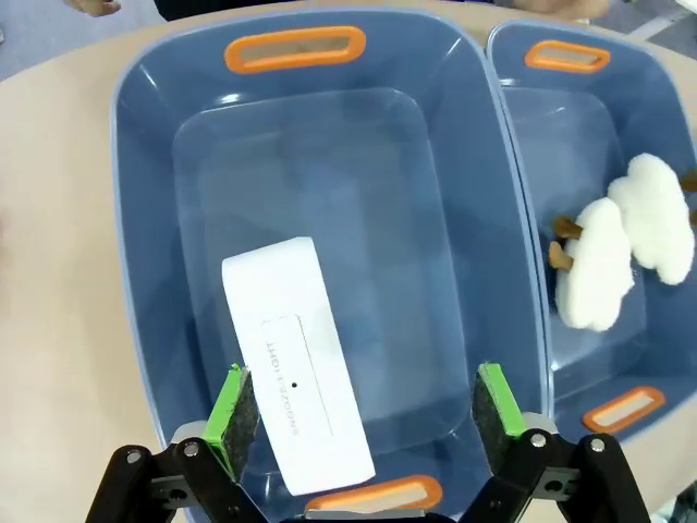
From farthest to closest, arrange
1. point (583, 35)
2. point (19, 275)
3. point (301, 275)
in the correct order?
point (19, 275)
point (583, 35)
point (301, 275)

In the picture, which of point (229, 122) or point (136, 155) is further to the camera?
point (229, 122)

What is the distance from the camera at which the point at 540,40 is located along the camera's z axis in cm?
21.4

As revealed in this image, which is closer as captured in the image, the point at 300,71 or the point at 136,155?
the point at 136,155

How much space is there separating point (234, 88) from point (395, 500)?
273 millimetres

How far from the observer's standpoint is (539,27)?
0.20m

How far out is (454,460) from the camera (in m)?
0.23

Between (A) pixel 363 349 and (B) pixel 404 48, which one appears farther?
(A) pixel 363 349

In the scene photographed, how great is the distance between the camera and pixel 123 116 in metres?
0.17

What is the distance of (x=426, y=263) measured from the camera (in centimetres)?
27.0

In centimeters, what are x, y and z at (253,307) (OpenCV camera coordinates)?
(-4.5, 1.9, 18.3)

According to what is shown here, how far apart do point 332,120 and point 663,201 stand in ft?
0.88

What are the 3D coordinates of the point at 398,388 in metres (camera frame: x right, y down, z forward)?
(0.035, 0.085, 0.266)

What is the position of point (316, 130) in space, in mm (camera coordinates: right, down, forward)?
(-22, -95, 261)

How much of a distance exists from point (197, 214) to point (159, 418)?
138mm

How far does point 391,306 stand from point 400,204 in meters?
0.07

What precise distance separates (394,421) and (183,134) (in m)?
0.25

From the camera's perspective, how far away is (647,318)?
11.53 inches

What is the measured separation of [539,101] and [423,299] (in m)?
0.20

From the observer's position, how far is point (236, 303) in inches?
7.18

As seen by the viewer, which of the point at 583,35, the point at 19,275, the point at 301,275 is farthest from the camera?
the point at 19,275

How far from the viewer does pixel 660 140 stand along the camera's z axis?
250 millimetres

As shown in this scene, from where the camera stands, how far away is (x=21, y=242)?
0.767ft
